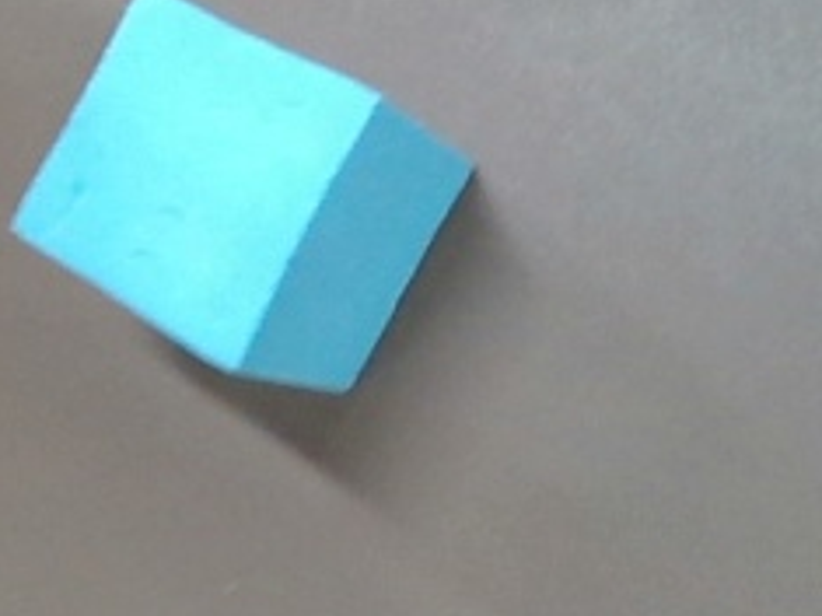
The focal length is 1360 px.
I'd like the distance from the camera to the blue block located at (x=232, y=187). roughly 26.5 centimeters
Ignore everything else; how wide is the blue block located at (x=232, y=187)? roughly 8.2 centimeters
